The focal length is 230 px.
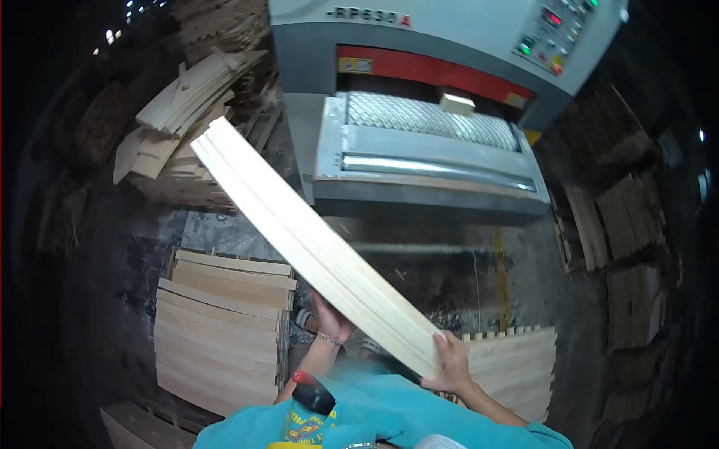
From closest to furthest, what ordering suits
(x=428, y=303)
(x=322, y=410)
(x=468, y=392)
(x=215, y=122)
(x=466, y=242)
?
1. (x=322, y=410)
2. (x=468, y=392)
3. (x=215, y=122)
4. (x=428, y=303)
5. (x=466, y=242)

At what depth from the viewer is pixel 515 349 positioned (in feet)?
2.96

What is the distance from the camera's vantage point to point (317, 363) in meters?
0.40

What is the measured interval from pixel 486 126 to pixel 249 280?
1394mm

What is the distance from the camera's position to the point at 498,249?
1.62 m

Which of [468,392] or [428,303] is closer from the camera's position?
[468,392]

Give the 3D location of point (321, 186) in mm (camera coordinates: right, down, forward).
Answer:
(-107, -108, 582)

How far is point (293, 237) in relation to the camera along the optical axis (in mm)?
438

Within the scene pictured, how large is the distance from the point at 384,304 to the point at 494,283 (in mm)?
1426

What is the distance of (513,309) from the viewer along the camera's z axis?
142.3 centimetres

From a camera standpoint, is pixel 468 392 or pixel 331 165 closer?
pixel 468 392

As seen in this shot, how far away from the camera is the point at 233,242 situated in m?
1.47

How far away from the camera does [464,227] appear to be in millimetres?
1593

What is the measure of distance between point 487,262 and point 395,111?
137.3cm

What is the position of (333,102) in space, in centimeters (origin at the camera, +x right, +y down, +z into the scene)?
(-9.6, -41.2, 67.0)

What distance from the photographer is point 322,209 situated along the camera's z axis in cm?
148.3

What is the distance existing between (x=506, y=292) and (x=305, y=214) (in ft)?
5.45

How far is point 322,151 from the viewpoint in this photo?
59.6cm

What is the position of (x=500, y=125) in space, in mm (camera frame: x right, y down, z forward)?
(546, -406, 725)

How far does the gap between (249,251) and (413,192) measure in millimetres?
1280

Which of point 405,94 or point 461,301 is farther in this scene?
point 461,301

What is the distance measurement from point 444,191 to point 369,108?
13.88 inches

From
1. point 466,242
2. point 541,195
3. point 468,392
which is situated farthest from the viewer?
point 466,242
